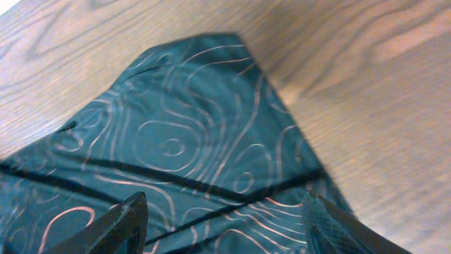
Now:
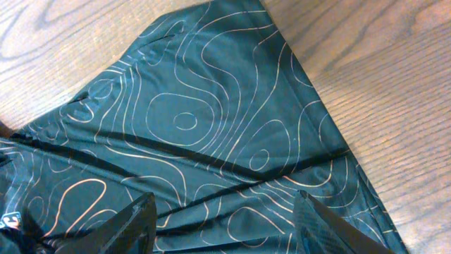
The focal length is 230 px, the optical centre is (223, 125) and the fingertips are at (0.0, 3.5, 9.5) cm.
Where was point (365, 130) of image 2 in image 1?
[338, 152]
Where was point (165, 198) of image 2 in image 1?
[154, 224]
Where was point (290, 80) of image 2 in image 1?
[269, 107]
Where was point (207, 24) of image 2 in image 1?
[190, 57]
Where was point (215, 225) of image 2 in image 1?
[203, 249]
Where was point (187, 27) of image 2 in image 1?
[173, 60]
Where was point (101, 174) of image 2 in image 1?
[89, 202]
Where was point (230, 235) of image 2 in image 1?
out of view
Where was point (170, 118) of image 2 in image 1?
[157, 144]
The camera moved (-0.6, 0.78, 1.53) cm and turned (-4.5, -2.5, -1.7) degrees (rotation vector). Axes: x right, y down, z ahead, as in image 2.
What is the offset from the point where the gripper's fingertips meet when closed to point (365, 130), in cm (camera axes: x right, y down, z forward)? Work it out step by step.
In image 1: (338, 152)
Lens distortion: small
With the camera's turn undone = (338, 152) rotated by (4.5, 2.5, 1.7) degrees = (349, 138)
Disparity in x = 349 - 365 = -16 px
Pixels from centre = 349 - 223 = 126 px
Depth = (focal length × move right - pixels from centre × move ahead) / disparity = (230 × (-0.6) - 126 × 1.53) / (-16) = (-138 - 192.78) / (-16) = -330.78 / (-16) = 20.7 cm
Right of the camera = (x - centre x) × depth / focal length = (365 - 223) × 20.7 / 230 = 12.8 cm
Down from the camera = (y - centre y) × depth / focal length = (130 - 125) × 20.7 / 230 = 0.5 cm
Offset = (right, down, depth) - fingertips = (12.8, 0.5, 20.7) - (0.0, 3.5, 9.5) = (12.8, -3.0, 11.2) cm
If I closed now, would that point be between the fingertips? no
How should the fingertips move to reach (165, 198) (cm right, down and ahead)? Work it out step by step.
In image 1: (154, 224)
Lens distortion: small
With the camera's turn undone = (154, 224) rotated by (4.5, 2.5, 1.7) degrees = (164, 200)
Disparity in y = 200 - 198 = 2 px, too small to triangulate
Depth ≈ 27.2 cm
Right of the camera = (x - centre x) × depth / focal length = (165 - 223) × 27.2 / 230 = -6.9 cm
Down from the camera = (y - centre y) × depth / focal length = (198 - 125) × 27.2 / 230 = 8.6 cm
Offset = (right, down, depth) - fingertips = (-6.9, 8.6, 27.2) - (0.0, 3.5, 9.5) = (-6.9, 5.1, 17.7) cm
If I closed now, would that point be between the fingertips? no
